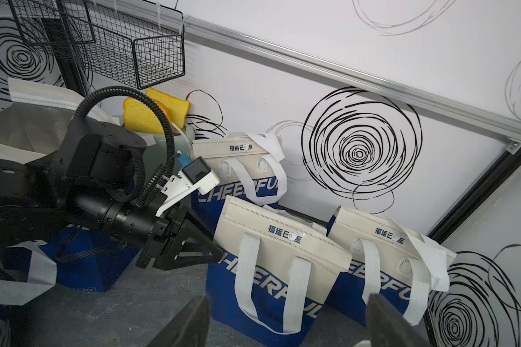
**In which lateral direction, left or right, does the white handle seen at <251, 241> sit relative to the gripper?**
left

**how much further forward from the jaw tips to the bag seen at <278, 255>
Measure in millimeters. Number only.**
166

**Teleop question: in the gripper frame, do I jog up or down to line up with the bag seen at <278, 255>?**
down

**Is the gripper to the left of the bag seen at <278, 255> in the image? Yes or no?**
No.

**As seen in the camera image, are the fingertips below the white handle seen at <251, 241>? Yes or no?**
Yes.

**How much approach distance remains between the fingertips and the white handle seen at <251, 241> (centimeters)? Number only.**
16.9

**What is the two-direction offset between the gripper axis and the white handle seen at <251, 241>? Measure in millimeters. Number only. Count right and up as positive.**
[-54, -113]

